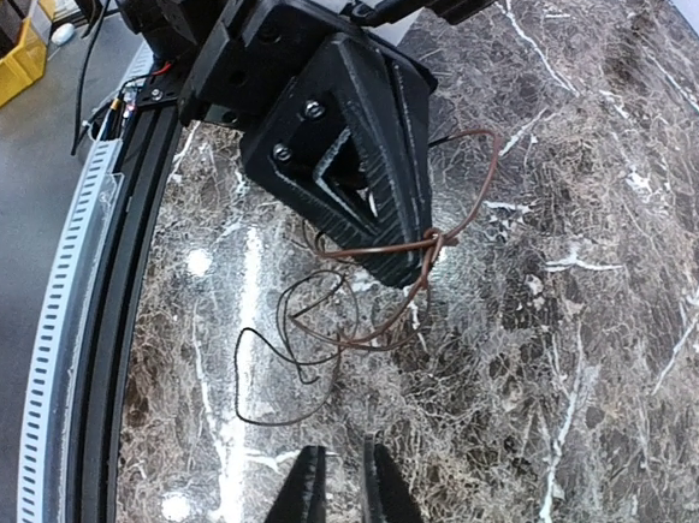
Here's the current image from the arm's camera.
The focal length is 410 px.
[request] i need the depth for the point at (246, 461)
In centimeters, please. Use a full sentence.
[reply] Looking through the camera, the point at (246, 461) is about 26.8 cm away.
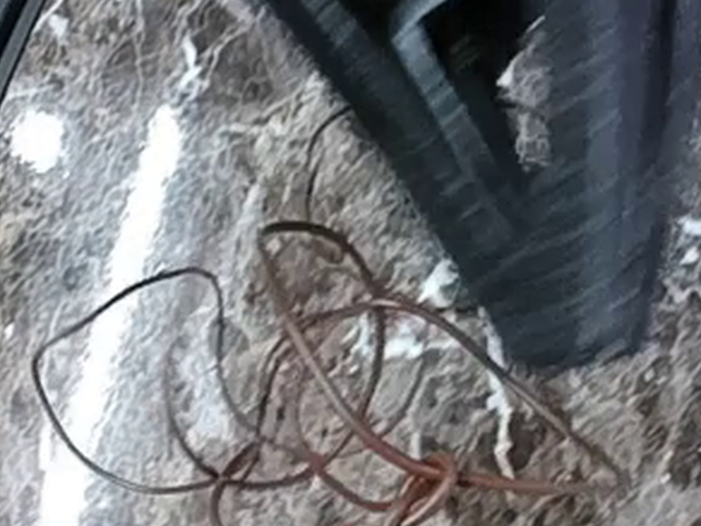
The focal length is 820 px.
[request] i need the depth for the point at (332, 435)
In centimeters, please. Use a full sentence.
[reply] Looking through the camera, the point at (332, 435) is about 29.5 cm away.
